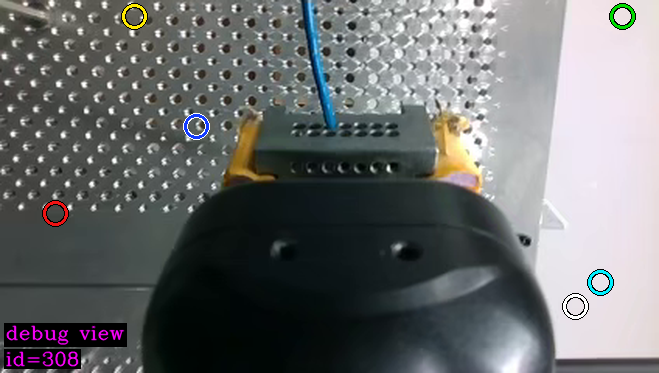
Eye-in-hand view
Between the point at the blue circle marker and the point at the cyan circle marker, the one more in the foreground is the point at the blue circle marker.
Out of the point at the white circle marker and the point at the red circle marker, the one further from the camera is the point at the white circle marker.
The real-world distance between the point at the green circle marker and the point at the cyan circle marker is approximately 24.2 cm.
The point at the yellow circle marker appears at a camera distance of 36.5 cm.
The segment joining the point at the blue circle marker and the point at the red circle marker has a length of 14.2 cm.
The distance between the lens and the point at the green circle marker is 38.9 cm.
